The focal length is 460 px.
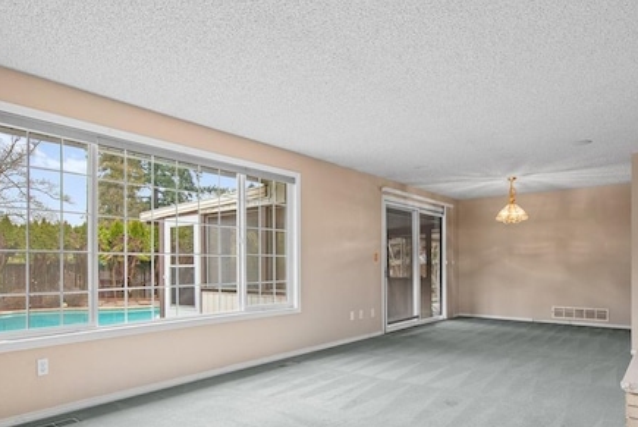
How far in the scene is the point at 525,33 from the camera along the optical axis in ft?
9.64

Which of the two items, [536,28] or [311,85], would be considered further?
[311,85]

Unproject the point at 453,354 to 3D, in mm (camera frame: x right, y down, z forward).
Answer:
(1673, 1767, 5801)

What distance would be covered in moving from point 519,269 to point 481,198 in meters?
1.61

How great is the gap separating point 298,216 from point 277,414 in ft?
9.24

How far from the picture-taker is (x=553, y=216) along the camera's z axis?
901 centimetres

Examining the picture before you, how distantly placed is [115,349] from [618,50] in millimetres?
4278

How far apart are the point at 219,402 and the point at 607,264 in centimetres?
759

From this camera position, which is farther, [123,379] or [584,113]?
[584,113]

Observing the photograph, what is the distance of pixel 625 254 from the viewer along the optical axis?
326 inches

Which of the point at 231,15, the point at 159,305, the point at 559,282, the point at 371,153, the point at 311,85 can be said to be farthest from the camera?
the point at 559,282

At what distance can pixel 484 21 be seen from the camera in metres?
2.79

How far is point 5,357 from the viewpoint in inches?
120

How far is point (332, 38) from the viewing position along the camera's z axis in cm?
293

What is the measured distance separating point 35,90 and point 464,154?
4.75 meters

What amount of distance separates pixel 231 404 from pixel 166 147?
2369 mm

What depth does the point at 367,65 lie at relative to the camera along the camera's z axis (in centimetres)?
334

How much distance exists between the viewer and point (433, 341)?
6774 mm

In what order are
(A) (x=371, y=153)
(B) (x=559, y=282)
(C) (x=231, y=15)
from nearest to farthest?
1. (C) (x=231, y=15)
2. (A) (x=371, y=153)
3. (B) (x=559, y=282)

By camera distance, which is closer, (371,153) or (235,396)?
(235,396)

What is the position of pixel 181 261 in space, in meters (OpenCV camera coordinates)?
(-1.38, 0.49, 4.52)

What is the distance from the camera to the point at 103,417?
326 cm

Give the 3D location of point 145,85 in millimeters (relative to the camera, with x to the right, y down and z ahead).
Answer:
(-1353, -988, 3597)
